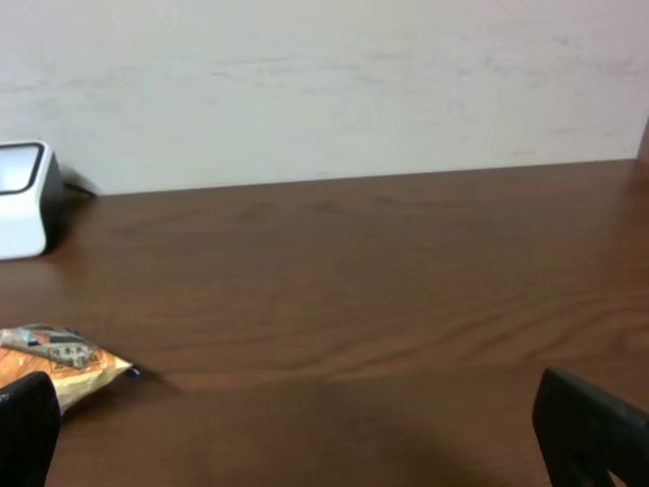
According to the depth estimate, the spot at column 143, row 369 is 32.3 cm from the camera.
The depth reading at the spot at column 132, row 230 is 49.6 cm.
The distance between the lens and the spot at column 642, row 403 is 30.5 cm.
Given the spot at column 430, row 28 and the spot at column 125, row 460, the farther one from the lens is the spot at column 430, row 28.
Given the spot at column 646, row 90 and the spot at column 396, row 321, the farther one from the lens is the spot at column 646, row 90.
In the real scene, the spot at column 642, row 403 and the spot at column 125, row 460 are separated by 31.8 cm, point to point.
